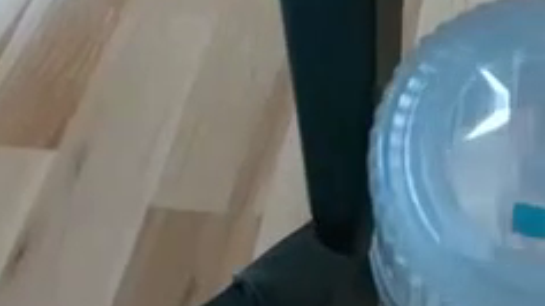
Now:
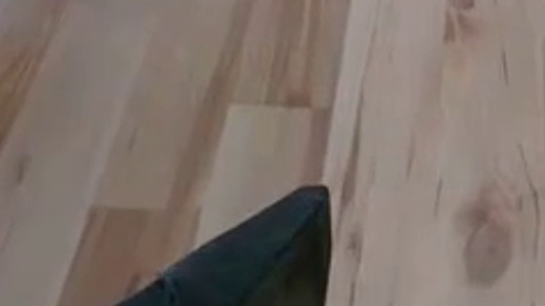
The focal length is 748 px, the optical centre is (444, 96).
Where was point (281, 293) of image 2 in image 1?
on the gripper
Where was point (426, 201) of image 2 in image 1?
hidden
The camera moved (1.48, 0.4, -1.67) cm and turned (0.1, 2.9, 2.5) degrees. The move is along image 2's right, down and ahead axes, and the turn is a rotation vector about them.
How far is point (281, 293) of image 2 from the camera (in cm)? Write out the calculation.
Same point in image 1: it moves with the camera, so can't triangulate
Depth by eye ≈ 7.9 cm
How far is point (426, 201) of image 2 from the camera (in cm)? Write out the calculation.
Same point in image 1: hidden, so can't triangulate
Depth by eye ≈ 28.9 cm
